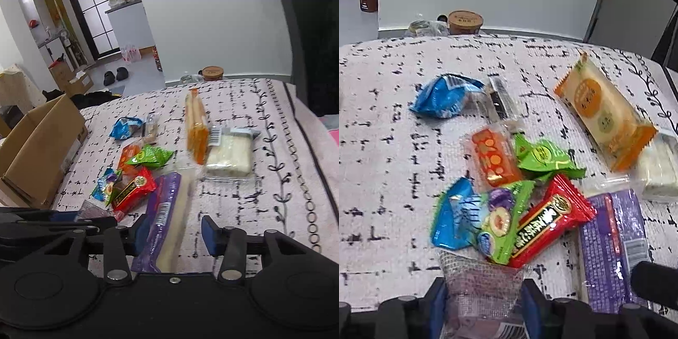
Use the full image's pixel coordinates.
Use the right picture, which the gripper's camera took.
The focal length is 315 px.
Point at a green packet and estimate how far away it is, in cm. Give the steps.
Pixel: (545, 158)
Edges: (515, 153), (585, 170)
Size in pixels = sqrt((585 - 515)^2 + (170 - 153)^2) = 72 px
Actual size: about 4.7 cm
Distance from the camera = focal length * actual size / size in pixels = 315 * 4.7 / 72 = 20.6 cm
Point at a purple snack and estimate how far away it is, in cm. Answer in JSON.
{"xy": [485, 296], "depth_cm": 13.6}
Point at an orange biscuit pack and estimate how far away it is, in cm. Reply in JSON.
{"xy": [604, 115], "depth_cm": 21.6}
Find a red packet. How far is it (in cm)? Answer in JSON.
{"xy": [550, 221], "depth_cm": 18.0}
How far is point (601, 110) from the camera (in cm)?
21.9
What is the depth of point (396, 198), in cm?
20.3
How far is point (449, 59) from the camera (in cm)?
29.2
